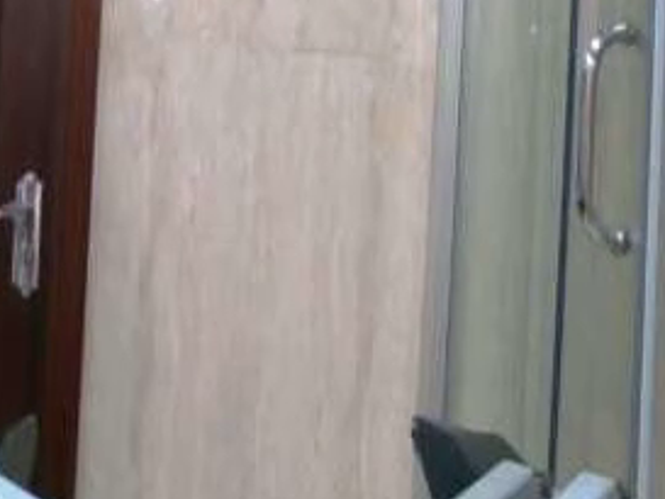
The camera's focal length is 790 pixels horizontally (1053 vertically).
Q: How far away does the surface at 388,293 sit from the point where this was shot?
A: I'd estimate 1228 millimetres.
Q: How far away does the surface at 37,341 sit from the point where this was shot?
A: I'd estimate 1229 millimetres.
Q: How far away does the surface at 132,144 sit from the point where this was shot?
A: I'd estimate 1156 millimetres.
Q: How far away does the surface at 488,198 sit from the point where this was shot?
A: I'd estimate 1213 millimetres.
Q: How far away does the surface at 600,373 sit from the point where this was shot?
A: I'd estimate 819 millimetres.
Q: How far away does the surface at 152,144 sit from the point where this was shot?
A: I'd estimate 1161 millimetres.
